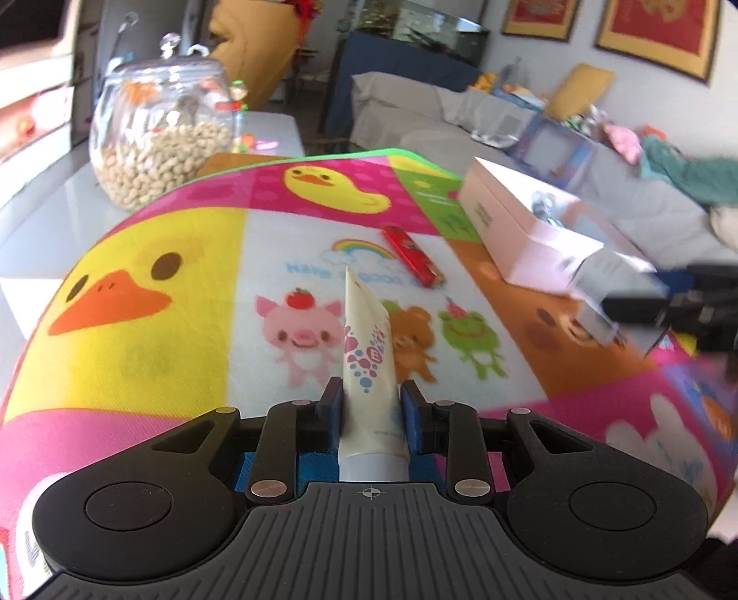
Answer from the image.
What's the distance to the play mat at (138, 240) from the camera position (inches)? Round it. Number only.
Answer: 9
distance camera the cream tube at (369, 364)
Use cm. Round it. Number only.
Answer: 14
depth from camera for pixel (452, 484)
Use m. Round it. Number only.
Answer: 0.06
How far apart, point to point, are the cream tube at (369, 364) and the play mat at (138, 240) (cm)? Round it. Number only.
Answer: 21
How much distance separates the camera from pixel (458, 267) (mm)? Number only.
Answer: 306
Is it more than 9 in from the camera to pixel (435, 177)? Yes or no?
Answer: yes
